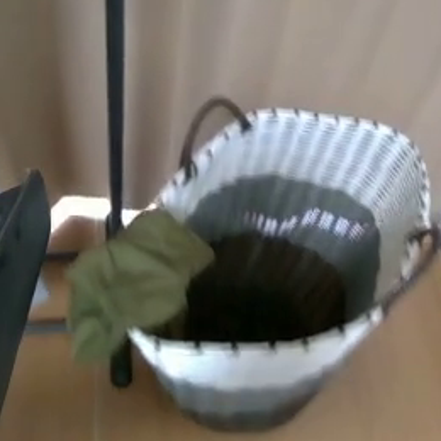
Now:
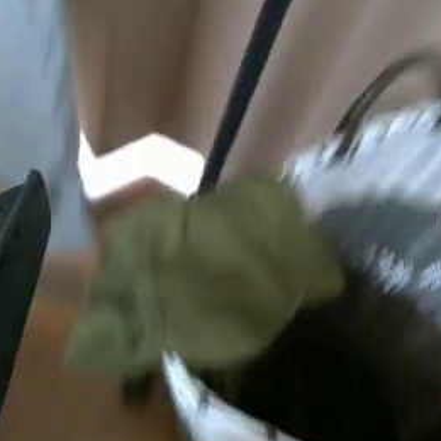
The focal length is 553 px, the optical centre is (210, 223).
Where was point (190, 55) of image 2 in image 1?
[66, 134]
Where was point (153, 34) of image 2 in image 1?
[34, 131]
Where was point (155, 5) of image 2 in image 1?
[28, 113]
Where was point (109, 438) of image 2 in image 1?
[115, 420]
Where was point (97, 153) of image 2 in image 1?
hidden
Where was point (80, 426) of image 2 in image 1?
[92, 421]
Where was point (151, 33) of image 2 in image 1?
[33, 130]
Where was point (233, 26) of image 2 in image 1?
[88, 106]
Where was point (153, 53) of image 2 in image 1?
[39, 143]
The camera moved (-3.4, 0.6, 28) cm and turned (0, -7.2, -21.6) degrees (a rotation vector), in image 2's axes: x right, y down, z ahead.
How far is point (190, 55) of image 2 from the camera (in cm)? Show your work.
Same point in image 1: (66, 134)
Lens distortion: small
Without the rotation = (66, 134) rotated by (0, 7.2, 21.6) degrees = (178, 103)
Disparity in y = 103 - 55 = 48 px
Pixels from centre = 103 - 223 = -120 px
Depth = (focal length × move down - pixels from centre × move ahead) / disparity = (553 × 0.6 - (-120) × 28) / 48 = (331.8 - (-3360)) / 48 = 3691.8 / 48 = 76.9 cm
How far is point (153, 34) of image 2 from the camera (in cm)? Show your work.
Same point in image 1: (34, 131)
Lens distortion: small
Without the rotation = (34, 131) rotated by (0, 7.2, 21.6) degrees = (151, 89)
Disparity in y = 89 - 34 = 55 px
Pixels from centre = 89 - 223 = -134 px
Depth = (focal length × move down - pixels from centre × move ahead) / disparity = (553 × 0.6 - (-134) × 28) / 55 = (331.8 - (-3752)) / 55 = 4083.8 / 55 = 74.3 cm
